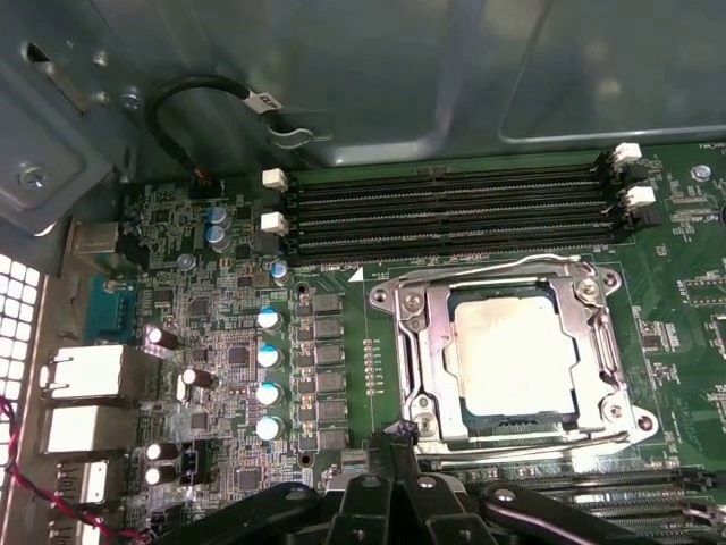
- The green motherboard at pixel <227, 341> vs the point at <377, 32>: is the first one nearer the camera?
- No
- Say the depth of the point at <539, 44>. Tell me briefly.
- I'd say 15.0cm.
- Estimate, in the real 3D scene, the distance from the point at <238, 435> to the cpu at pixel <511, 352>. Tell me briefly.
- Roughly 10.8cm.
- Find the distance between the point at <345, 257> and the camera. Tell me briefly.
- Its depth is about 18.9cm.
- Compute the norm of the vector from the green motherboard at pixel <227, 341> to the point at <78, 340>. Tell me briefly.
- The distance is about 5.5cm.
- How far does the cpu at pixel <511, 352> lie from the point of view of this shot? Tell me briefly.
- The cpu at pixel <511, 352> sits about 17.0cm away.
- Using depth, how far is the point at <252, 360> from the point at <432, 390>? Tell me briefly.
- Around 7.2cm, point to point.
